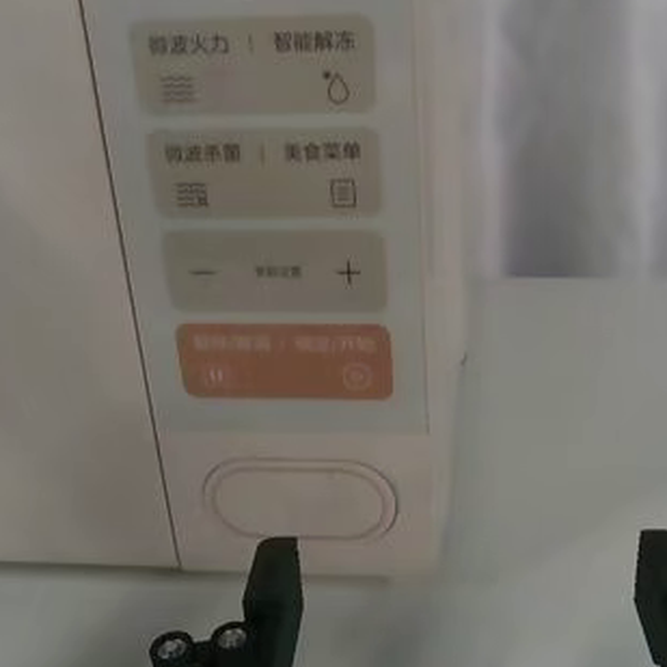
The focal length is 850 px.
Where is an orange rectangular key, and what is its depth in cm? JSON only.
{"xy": [283, 361], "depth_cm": 23.1}
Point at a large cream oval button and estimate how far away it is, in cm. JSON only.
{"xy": [303, 501], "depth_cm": 24.9}
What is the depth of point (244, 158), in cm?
21.0
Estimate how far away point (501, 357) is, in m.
0.414
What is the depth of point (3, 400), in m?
0.245
